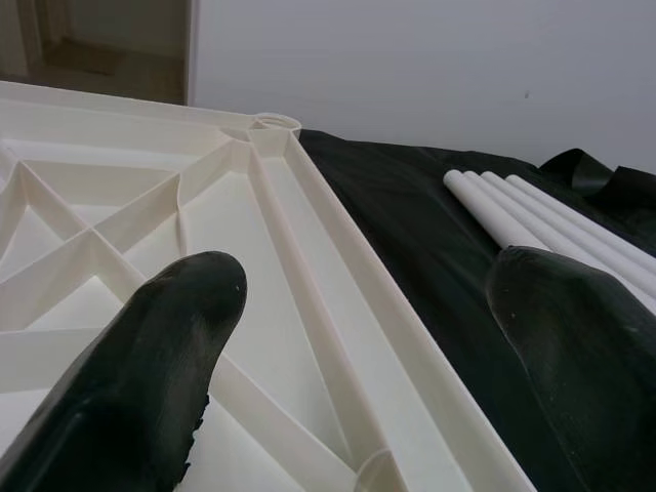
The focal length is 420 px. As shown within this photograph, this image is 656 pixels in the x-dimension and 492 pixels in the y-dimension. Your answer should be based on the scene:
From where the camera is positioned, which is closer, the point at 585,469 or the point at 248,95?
the point at 585,469

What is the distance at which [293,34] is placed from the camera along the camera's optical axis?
503 millimetres

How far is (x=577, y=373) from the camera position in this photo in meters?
0.071

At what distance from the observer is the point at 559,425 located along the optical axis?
7.6 centimetres

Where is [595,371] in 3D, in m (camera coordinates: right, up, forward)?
(0.042, -0.021, 0.067)

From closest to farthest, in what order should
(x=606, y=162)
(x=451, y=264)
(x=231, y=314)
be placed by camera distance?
(x=231, y=314) < (x=451, y=264) < (x=606, y=162)

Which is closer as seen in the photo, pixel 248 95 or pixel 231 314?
pixel 231 314

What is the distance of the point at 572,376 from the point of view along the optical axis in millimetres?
72

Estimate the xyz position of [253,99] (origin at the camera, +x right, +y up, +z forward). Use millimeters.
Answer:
(-103, 187, 527)

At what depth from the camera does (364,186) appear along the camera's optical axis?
45.9 centimetres

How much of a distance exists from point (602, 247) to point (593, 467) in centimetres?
42.5

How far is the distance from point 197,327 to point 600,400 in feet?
0.226

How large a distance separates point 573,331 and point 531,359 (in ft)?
0.055

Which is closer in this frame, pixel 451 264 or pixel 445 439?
pixel 445 439

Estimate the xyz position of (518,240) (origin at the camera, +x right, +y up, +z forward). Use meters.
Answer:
(0.179, 0.005, 0.401)

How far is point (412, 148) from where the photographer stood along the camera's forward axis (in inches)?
24.90

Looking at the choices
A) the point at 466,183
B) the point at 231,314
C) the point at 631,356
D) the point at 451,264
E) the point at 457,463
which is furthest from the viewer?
the point at 466,183

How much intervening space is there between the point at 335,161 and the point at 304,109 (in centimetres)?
10.6

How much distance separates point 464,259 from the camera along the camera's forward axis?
0.359 metres

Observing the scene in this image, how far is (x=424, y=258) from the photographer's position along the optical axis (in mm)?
331

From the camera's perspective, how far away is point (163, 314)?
0.068 meters

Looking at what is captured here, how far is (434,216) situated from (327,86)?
0.793 feet

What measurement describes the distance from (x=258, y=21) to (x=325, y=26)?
83 mm
